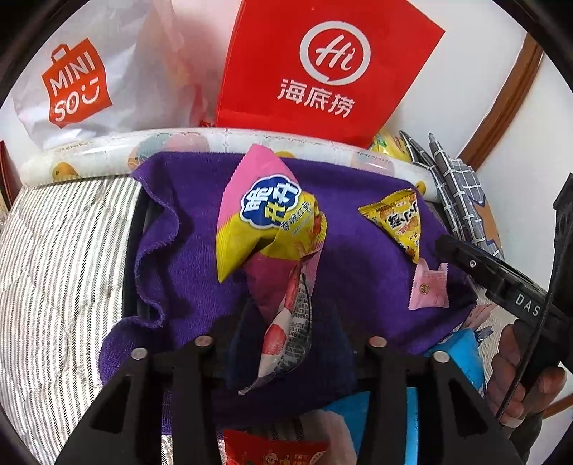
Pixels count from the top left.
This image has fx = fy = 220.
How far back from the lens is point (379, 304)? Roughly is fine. about 19 centimeters
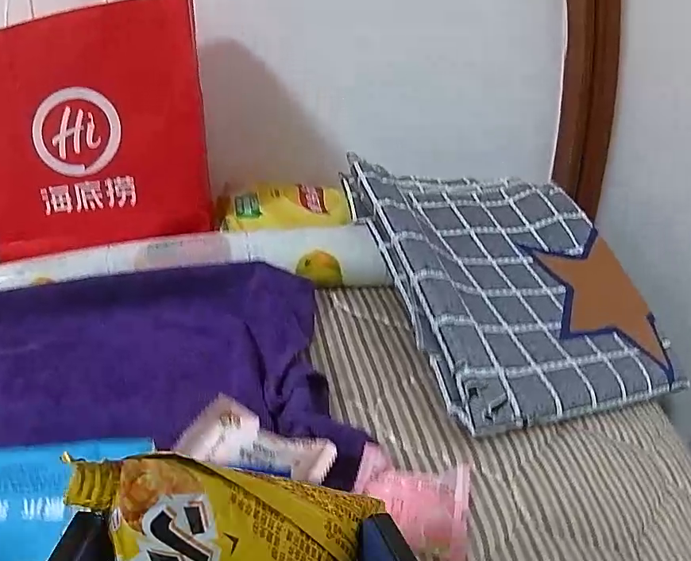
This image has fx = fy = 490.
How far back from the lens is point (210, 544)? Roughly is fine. about 8 centimeters
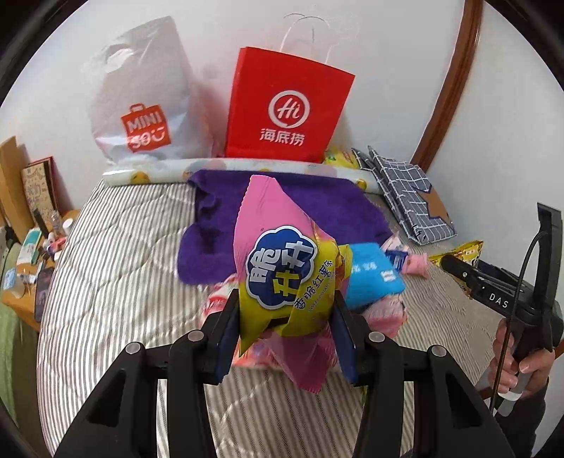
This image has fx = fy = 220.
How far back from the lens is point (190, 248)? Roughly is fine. about 24 centimeters
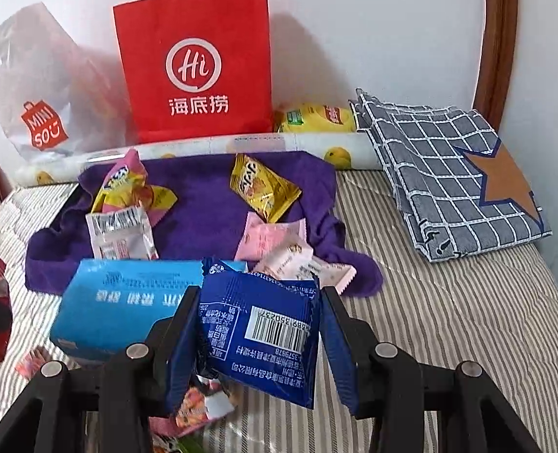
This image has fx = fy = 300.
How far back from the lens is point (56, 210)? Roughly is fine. about 37 centimeters
